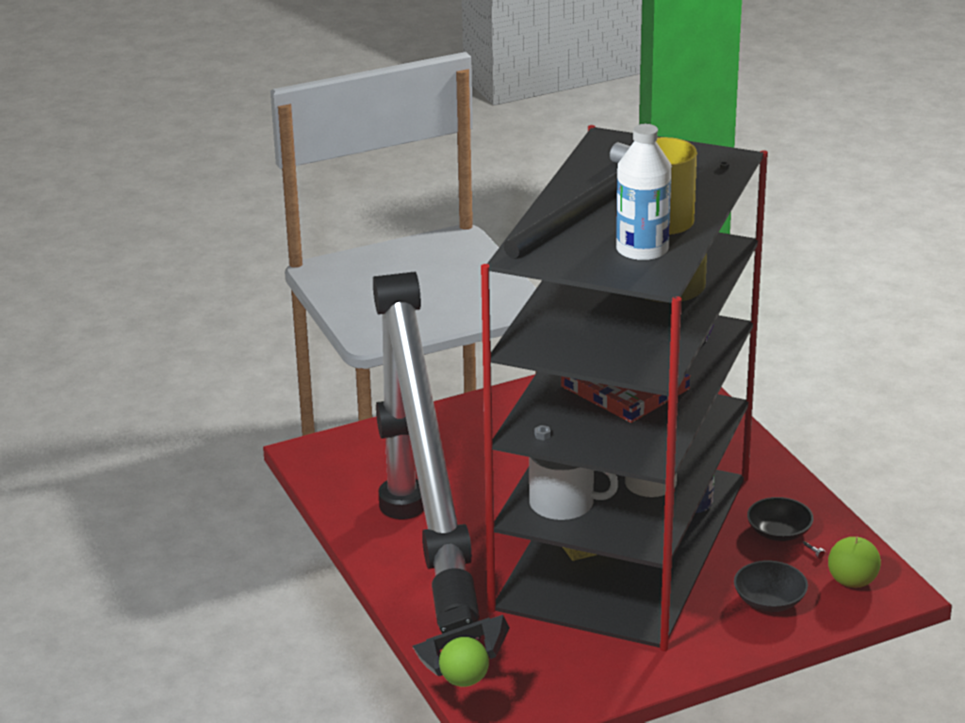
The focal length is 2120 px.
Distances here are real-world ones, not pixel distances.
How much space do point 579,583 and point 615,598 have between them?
2.43 inches

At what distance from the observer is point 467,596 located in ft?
9.211

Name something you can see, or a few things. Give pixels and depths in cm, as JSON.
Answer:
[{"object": "mug", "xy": [564, 490], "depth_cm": 290.1}]

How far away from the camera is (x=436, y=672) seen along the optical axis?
275.1 centimetres

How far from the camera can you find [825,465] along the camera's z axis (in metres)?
4.511

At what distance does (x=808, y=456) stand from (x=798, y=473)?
129.8 centimetres

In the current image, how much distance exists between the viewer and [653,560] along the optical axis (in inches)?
112.02

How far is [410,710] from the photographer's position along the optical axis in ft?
12.706

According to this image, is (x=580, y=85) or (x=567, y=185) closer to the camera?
(x=567, y=185)

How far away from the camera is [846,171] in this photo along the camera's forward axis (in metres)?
5.670

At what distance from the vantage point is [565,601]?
299.5 cm

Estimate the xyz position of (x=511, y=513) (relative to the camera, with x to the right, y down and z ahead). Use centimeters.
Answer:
(4.0, 21.1, 294.2)

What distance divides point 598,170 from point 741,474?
0.598m

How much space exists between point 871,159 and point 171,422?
6.998 ft

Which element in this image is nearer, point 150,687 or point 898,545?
point 150,687

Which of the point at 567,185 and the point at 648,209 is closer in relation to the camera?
the point at 648,209

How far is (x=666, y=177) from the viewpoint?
104.56 inches

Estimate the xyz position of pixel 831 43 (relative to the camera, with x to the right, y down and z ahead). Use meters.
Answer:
(1.052, -0.958, 6.389)
